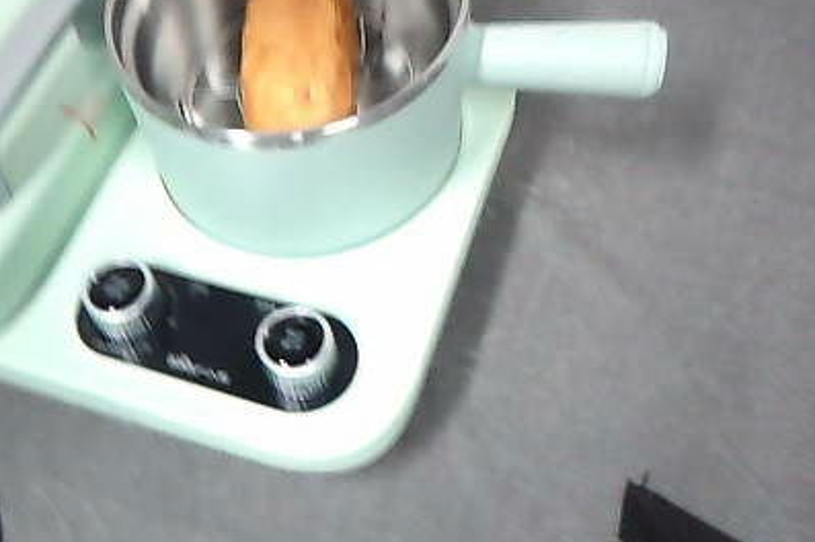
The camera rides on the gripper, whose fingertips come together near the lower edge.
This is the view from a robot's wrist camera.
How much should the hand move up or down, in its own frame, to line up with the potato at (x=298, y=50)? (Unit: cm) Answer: 3.0 centimetres up
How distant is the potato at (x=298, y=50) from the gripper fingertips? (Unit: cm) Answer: roughly 29.1 centimetres
